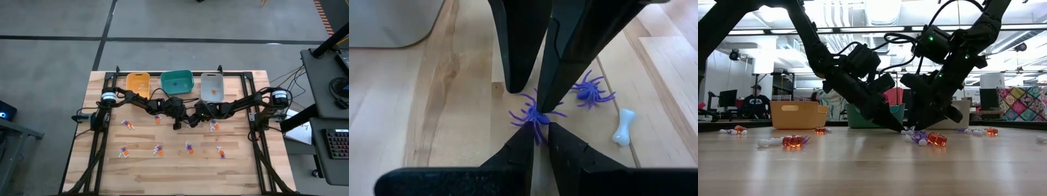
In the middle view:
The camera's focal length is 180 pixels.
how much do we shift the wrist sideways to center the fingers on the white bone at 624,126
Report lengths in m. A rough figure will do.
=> Right 0.05 metres.
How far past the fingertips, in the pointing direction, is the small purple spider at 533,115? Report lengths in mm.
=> Around 8 millimetres.
